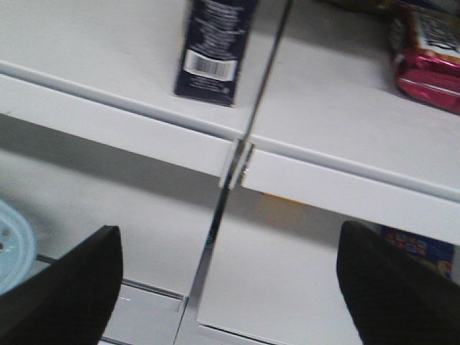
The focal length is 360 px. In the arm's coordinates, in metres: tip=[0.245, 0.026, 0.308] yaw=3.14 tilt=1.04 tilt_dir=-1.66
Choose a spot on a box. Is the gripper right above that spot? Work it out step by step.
Box: at (212, 47)
Going straight down, the gripper lands at: (212, 292)
Gap right in the picture ≈ -0.009 m
Gap up in the picture ≈ 0.134 m
Picture right, in the arm's axes = (cos(yaw), sin(yaw)) = (cos(3.14), sin(3.14)) = (-1.000, 0.002)
Picture up, in the arm's axes = (-sin(yaw), cos(yaw)) = (-0.002, -1.000)
Move = gap right × picture right + gap up × picture up = -0.009 × (-1.000, 0.002) + 0.134 × (-0.002, -1.000) = (0.009, -0.134) m
Target = tip + move = (0.245, 0.026) + (0.009, -0.134) = (0.254, -0.108) m
Length of the move = √(0.009² + (-0.134)²) = 0.134 m
Lined up (within 0.02 m)? 0.134 ≥ 0.02, so no
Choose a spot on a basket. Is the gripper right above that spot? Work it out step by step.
Basket: at (14, 245)
Going straight down, the gripper lands at: (212, 292)
Gap right in the picture ≈ -0.175 m
Gap up in the picture ≈ 0.108 m
Picture right, in the arm's axes = (cos(yaw), sin(yaw)) = (cos(3.14), sin(3.14)) = (-1.000, 0.002)
Picture up, in the arm's axes = (-sin(yaw), cos(yaw)) = (-0.002, -1.000)
Move = gap right × picture right + gap up × picture up = -0.175 × (-1.000, 0.002) + 0.108 × (-0.002, -1.000) = (0.175, -0.108) m
Target = tip + move = (0.245, 0.026) + (0.175, -0.108) = (0.420, -0.082) m
Length of the move = √(0.175² + (-0.108)²) = 0.206 m
Lined up (within 0.02 m)? 0.206 ≥ 0.02, so no
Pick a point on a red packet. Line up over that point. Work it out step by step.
Red packet: at (428, 58)
Going straight down, the gripper lands at: (212, 292)
Gap right in the picture ≈ 0.146 m
Gap up in the picture ≈ 0.166 m
Picture right, in the arm's axes = (cos(yaw), sin(yaw)) = (cos(3.14), sin(3.14)) = (-1.000, 0.002)
Picture up, in the arm's axes = (-sin(yaw), cos(yaw)) = (-0.002, -1.000)
Move = gap right × picture right + gap up × picture up = 0.146 × (-1.000, 0.002) + 0.166 × (-0.002, -1.000) = (-0.146, -0.166) m
Target = tip + move = (0.245, 0.026) + (-0.146, -0.166) = (0.099, -0.140) m
Length of the move = √((-0.146)² + (-0.166)²) = 0.221 m
Lined up to begin with (within 0.02 m)? 0.221 ≥ 0.02, so no
